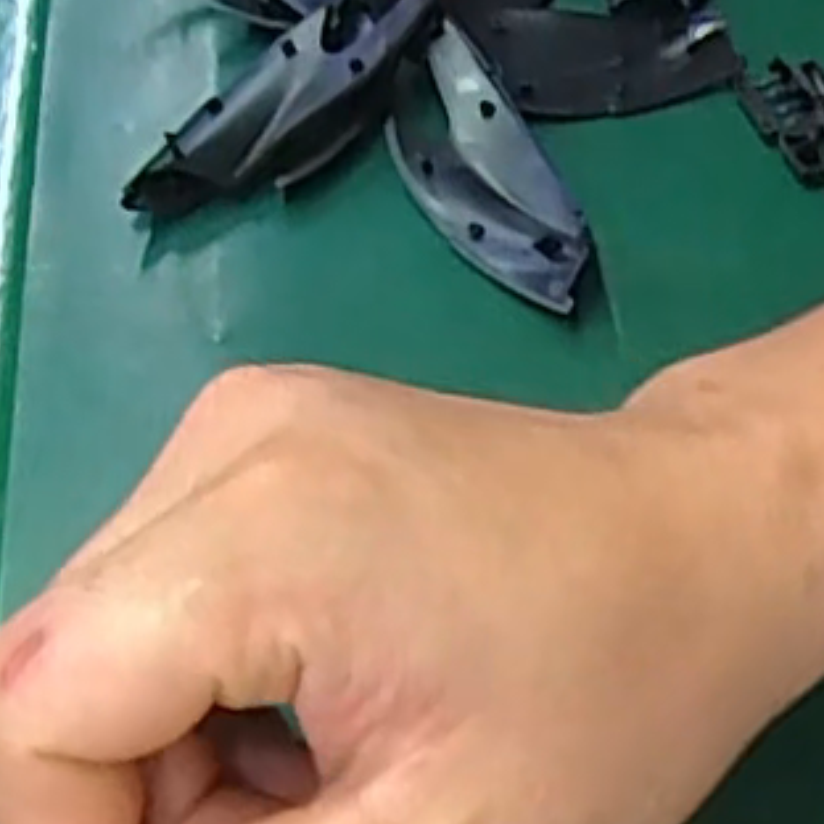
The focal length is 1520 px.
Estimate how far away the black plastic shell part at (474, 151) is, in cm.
38.5
